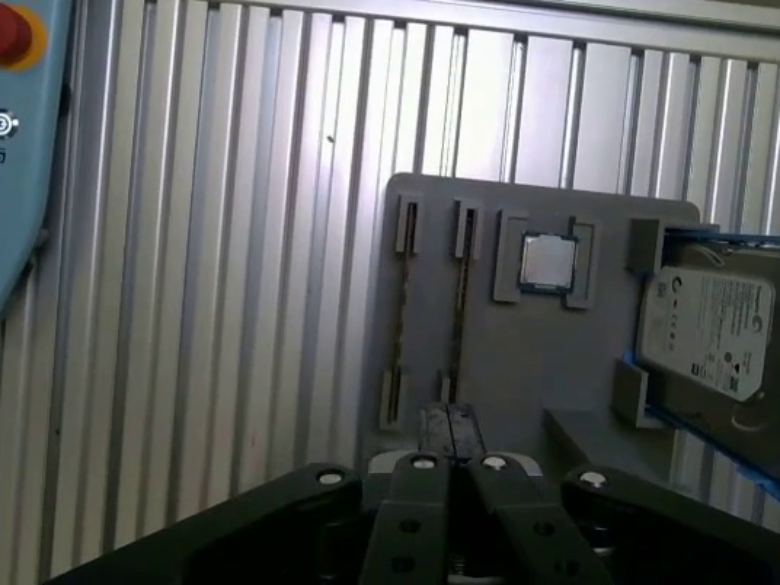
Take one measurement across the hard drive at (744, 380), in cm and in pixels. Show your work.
True size ≈ 10.1 cm
Edge pixels: (734, 457), (762, 246)
Size in pixels = √((762 - 734)² + (457 - 246)²) = 213 px
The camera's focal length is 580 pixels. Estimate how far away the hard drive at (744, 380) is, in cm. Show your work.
Depth = focal length × true size / size in pixels = 580 × 10.1 / 213 = 27.5 cm
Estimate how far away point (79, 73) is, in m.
0.359
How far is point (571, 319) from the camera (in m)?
0.373
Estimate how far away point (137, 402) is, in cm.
37.0
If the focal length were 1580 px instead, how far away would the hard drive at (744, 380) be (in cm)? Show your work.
Depth = focal length × true size / size in pixels = 1580 × 10.1 / 213 = 74.9 cm
